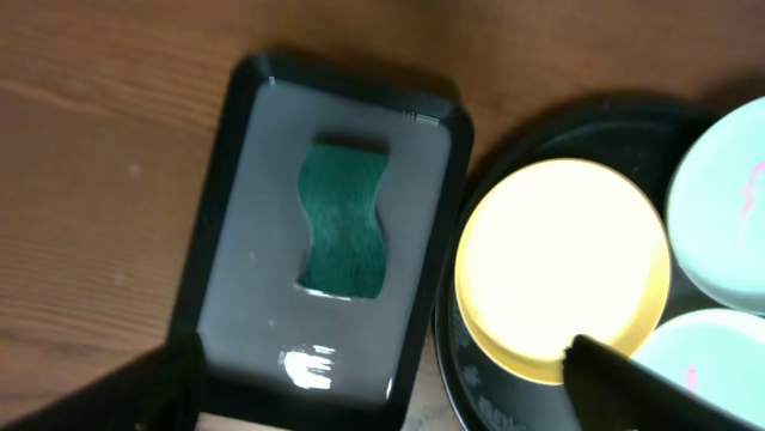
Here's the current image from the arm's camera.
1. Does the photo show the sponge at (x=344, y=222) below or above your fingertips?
In the photo, the sponge at (x=344, y=222) is above the fingertips.
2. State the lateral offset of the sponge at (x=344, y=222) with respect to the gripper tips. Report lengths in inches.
1.2 in left or so.
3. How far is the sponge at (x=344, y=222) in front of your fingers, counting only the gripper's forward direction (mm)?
Around 193 mm forward.
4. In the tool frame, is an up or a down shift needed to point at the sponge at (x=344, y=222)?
It's down.
